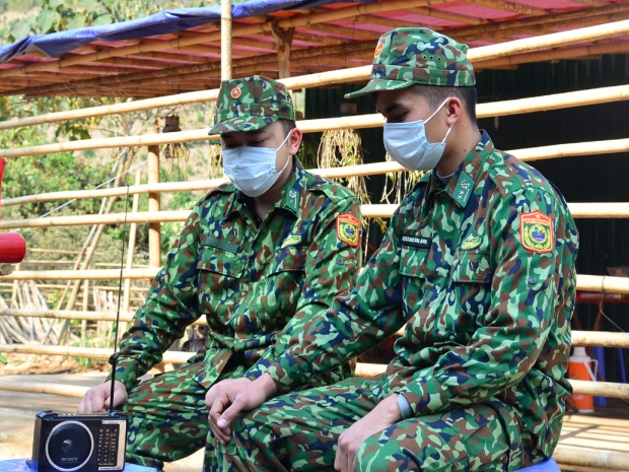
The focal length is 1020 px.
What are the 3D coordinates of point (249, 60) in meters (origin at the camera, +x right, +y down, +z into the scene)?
(-0.45, -1.22, 7.14)

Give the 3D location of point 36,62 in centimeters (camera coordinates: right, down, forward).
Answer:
(-181, -113, 681)

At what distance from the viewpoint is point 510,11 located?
217 inches

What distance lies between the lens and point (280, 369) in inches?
101

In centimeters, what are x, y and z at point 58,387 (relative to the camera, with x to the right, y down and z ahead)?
(-155, 92, 638)

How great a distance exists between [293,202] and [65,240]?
45.7ft

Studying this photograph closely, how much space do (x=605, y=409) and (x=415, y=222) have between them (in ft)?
14.9

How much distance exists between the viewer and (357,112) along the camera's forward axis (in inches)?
317

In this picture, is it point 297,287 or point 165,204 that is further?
point 165,204

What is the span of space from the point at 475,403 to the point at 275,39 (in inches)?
160

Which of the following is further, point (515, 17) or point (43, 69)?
point (43, 69)

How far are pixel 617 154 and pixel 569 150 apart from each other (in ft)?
10.5

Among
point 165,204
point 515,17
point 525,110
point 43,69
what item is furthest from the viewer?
point 165,204

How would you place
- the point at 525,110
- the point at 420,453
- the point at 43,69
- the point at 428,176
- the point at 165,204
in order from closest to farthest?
1. the point at 420,453
2. the point at 428,176
3. the point at 525,110
4. the point at 43,69
5. the point at 165,204

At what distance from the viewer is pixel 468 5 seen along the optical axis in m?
5.42

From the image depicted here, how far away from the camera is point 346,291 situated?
8.68ft

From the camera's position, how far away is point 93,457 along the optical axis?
7.76ft

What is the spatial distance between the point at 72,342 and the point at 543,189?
9448 millimetres

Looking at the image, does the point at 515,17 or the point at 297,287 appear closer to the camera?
the point at 297,287

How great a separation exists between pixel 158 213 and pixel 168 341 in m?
2.67

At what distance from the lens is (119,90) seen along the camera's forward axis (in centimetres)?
806

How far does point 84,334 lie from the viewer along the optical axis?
1126 centimetres

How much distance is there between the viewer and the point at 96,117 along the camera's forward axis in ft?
21.5
